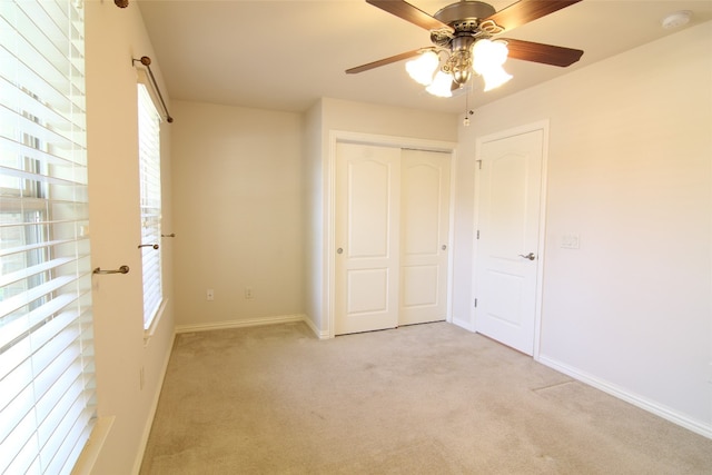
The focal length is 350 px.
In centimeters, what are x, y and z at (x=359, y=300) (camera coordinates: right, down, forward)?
(4, 70, 385)

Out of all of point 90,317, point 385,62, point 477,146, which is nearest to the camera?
point 90,317

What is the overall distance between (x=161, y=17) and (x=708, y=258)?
3.58m

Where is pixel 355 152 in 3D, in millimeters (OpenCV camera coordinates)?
(-6, -898, 3723)

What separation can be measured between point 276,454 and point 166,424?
2.53 ft

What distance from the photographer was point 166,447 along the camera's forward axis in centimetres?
195

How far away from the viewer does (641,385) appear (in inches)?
96.0

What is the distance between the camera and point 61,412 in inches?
38.0

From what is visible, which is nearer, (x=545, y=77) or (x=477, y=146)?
(x=545, y=77)

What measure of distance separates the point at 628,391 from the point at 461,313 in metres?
1.78

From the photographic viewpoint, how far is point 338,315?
12.4ft

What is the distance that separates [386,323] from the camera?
3979mm

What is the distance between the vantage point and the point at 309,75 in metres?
2.94

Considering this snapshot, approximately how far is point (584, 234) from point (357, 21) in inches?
90.9

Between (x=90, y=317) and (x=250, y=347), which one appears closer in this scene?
(x=90, y=317)

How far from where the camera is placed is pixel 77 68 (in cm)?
108

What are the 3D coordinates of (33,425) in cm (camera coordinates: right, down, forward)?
(-76, 44, 82)

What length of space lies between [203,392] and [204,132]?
2.60 metres

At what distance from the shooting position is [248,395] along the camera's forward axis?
2518 mm

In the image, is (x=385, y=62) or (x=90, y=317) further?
(x=385, y=62)

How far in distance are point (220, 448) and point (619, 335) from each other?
9.14 ft

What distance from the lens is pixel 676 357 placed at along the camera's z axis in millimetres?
2250

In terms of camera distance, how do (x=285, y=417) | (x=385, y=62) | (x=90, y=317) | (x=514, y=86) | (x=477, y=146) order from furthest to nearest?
(x=477, y=146) > (x=514, y=86) > (x=285, y=417) > (x=385, y=62) > (x=90, y=317)
